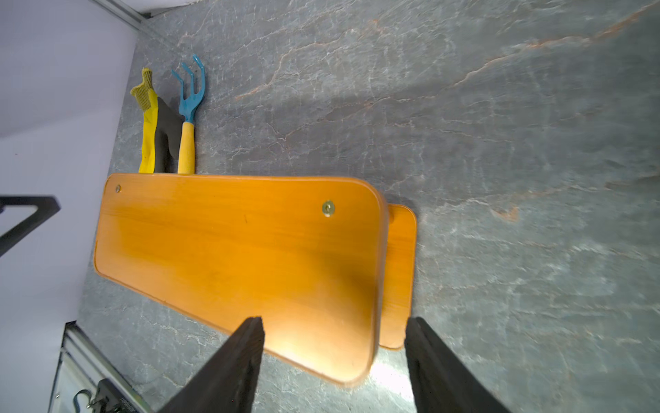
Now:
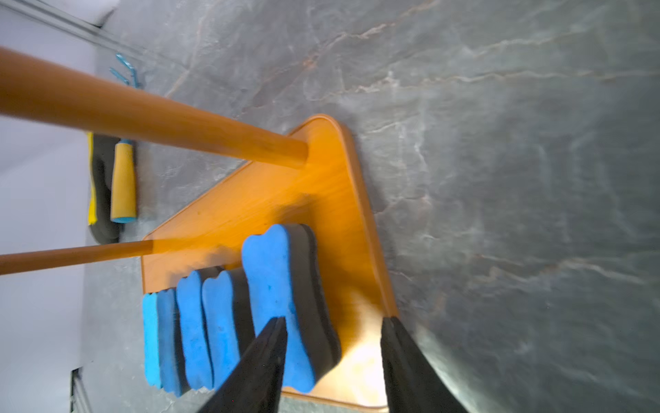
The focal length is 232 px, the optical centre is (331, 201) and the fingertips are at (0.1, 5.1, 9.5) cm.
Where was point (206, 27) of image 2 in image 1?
[288, 61]
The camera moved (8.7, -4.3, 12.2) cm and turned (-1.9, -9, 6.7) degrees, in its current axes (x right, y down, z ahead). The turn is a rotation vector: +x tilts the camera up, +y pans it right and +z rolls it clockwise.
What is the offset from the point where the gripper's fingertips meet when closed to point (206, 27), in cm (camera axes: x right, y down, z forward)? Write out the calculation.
In image 1: (288, 61)
Lens distortion: small
Without the rotation = (288, 61) rotated by (1.9, 9, -6.7) degrees = (308, 57)
Disparity in x = 308 − 206 = 102 px
Pixels from centre = 308 − 331 = -23 px
Depth = (focal length × move right − pixels from centre × move ahead) ÷ disparity = (232 × 8.7 − (-23) × 12.2) ÷ 102 = (2018.4 − (-280.6)) ÷ 102 = 2299 ÷ 102 = 22.5 cm
Right of the camera ≈ -12.2 cm
Down from the camera ≈ -15.7 cm
From the fingertips = (right, down, depth) − fingertips = (-12.2, -15.7, 22.5) − (0.1, 5.1, 9.5) = (-12.3, -20.8, 13.0) cm
Between the fingers? no
